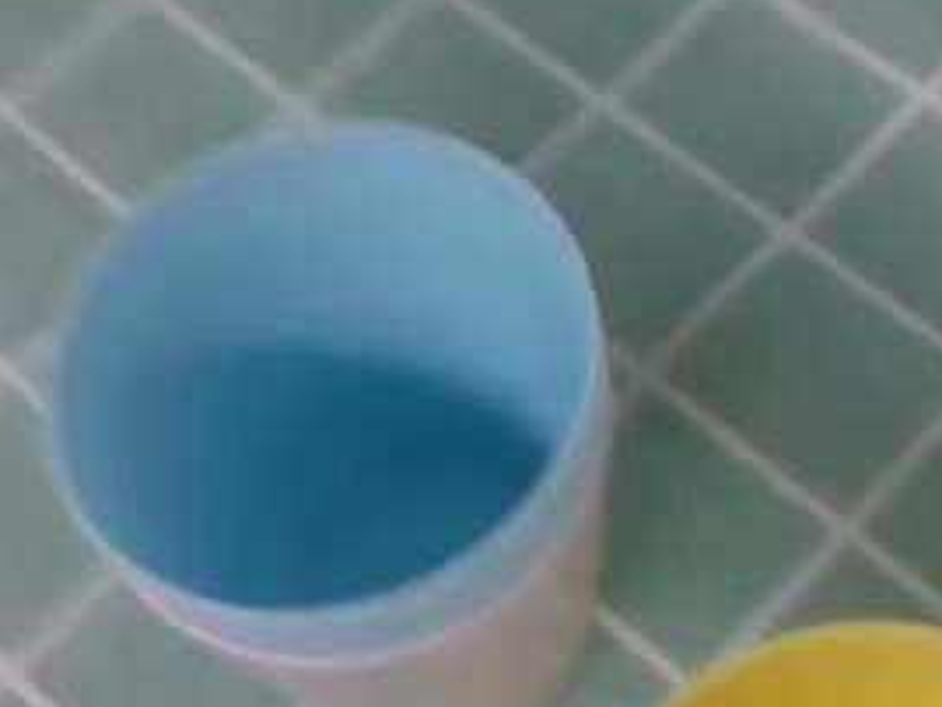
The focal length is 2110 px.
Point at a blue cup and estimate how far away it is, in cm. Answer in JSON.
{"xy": [334, 411], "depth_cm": 37.2}
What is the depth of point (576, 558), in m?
0.308
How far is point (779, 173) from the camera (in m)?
0.408
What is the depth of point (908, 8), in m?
0.420
